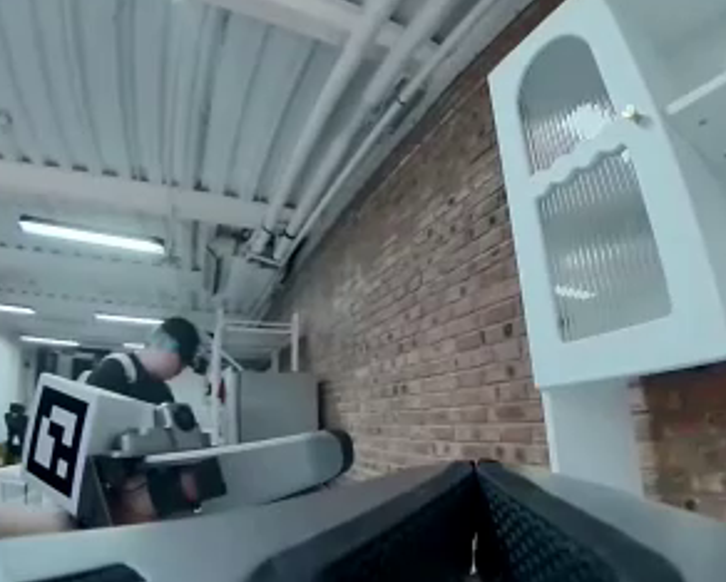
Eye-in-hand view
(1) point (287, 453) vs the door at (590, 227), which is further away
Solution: the door at (590, 227)
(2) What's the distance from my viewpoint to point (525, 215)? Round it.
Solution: 22 inches
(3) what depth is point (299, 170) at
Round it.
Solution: 81 inches
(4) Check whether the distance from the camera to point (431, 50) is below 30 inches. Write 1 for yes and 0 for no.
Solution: 0
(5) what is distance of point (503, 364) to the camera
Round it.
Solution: 40 inches
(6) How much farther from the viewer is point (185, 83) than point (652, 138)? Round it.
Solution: 62 inches
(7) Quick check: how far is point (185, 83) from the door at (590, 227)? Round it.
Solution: 88 inches
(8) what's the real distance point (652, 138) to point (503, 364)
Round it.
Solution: 31 inches
